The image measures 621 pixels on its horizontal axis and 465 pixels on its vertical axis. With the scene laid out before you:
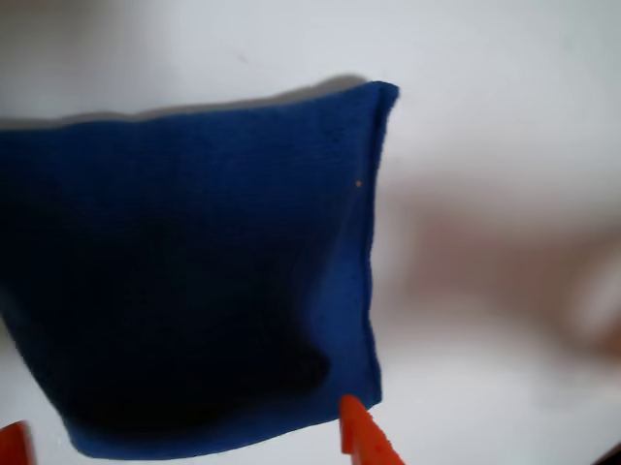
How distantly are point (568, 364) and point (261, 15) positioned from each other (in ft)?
0.630

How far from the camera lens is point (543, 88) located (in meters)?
0.115

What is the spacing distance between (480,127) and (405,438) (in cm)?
14.1

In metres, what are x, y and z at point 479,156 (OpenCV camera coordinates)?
(0.060, -0.028, 0.118)

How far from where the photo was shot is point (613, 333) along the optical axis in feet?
0.500

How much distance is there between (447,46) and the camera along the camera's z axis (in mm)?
110

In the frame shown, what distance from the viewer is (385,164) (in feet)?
0.368

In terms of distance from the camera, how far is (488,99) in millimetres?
114

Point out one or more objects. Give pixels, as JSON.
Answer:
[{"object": "bag", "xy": [194, 282]}]

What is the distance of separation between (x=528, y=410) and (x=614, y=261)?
3.17 inches

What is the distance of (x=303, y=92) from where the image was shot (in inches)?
4.26

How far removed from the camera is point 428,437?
162 millimetres

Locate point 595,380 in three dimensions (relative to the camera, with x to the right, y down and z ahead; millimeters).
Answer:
(139, 69, 161)

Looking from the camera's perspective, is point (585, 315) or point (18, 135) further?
point (585, 315)

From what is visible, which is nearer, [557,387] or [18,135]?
[18,135]

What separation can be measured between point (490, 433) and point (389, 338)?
0.083 metres

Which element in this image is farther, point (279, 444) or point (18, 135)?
point (279, 444)

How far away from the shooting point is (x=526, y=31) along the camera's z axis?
110 mm
